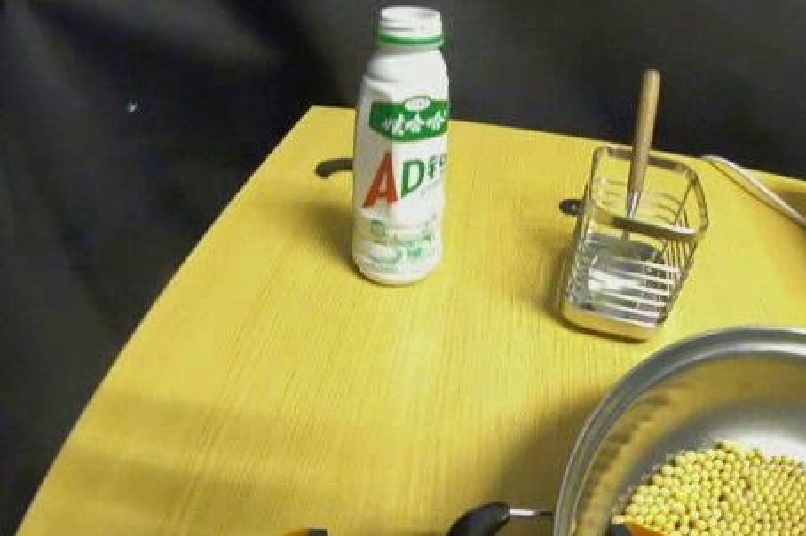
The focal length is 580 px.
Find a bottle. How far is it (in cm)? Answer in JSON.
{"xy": [402, 89], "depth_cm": 30.0}
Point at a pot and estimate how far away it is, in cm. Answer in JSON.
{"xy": [789, 391], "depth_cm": 29.3}
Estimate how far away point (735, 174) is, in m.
0.63
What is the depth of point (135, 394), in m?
0.27
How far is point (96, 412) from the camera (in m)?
0.25
